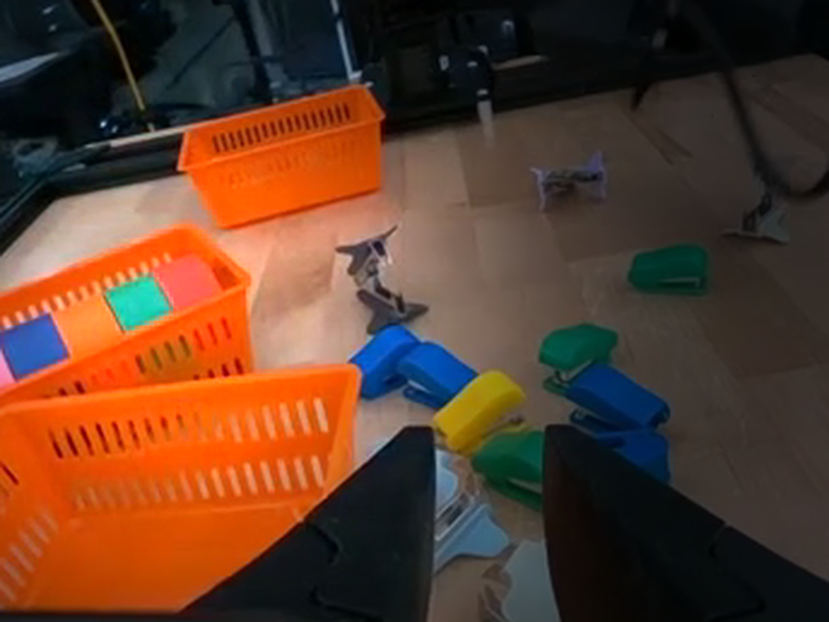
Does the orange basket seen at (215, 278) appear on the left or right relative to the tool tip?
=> The lateral correction needed for the orange basket seen at (215, 278) is to the left.
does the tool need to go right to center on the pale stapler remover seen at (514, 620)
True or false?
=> True
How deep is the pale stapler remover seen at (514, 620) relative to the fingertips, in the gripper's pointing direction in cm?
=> Along where the gripper points, the separation between its tips and the pale stapler remover seen at (514, 620) is 7.4 centimetres.
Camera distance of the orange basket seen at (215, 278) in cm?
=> The z-distance from the camera to the orange basket seen at (215, 278) is 40.4 centimetres.
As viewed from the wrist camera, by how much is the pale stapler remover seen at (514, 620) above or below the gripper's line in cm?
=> Seen from the wrist camera, the pale stapler remover seen at (514, 620) sits off the gripper axis vertically, at 9.2 centimetres down.
